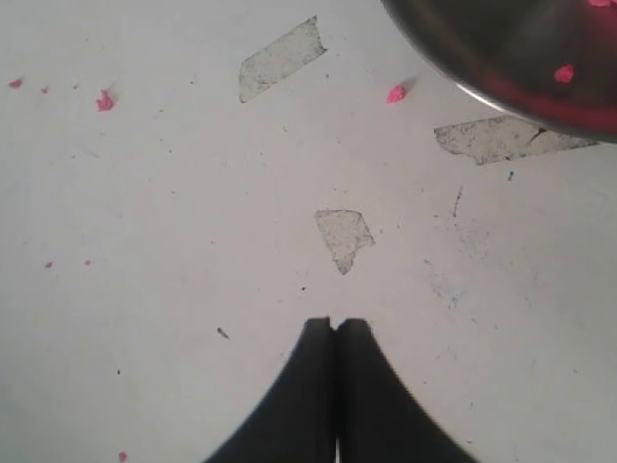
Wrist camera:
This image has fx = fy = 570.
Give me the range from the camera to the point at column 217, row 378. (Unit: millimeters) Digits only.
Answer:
272
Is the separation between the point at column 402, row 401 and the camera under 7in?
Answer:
Yes.
